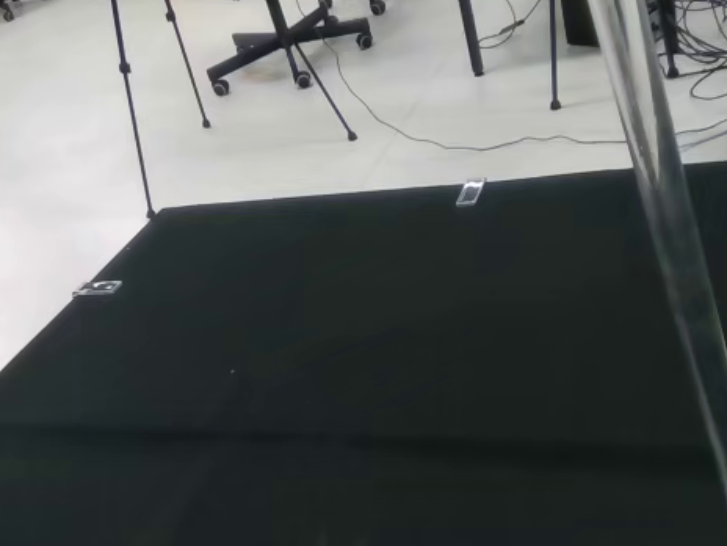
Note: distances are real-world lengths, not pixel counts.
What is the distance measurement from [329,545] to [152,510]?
0.13 metres

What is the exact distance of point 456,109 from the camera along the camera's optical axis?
2922mm

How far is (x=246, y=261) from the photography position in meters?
0.86

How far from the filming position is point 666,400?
0.57m

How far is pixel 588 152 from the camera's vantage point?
246.7 centimetres

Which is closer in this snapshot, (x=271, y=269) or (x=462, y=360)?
(x=462, y=360)

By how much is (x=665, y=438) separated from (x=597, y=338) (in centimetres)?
10.7

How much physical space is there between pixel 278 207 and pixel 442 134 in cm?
191.3

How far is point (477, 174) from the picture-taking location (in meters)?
2.52

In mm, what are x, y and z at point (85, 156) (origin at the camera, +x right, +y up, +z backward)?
(-993, 417, -3470)

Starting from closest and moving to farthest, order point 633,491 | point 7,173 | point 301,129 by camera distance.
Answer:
point 633,491 < point 301,129 < point 7,173

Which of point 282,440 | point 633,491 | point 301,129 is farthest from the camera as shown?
point 301,129

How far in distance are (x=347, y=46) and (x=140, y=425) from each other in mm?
3195

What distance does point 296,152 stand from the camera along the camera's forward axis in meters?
2.98

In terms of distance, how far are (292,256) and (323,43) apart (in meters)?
3.09

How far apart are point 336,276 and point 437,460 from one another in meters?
0.26

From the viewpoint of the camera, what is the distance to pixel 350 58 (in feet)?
11.78

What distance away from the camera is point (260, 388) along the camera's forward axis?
27.06 inches

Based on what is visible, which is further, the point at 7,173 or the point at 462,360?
the point at 7,173

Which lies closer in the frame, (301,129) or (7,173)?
(301,129)

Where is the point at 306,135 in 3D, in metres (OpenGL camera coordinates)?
(-0.182, 0.438, -3.071)

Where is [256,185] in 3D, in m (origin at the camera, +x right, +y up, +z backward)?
(-0.318, 0.258, -2.853)

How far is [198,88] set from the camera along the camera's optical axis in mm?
3737
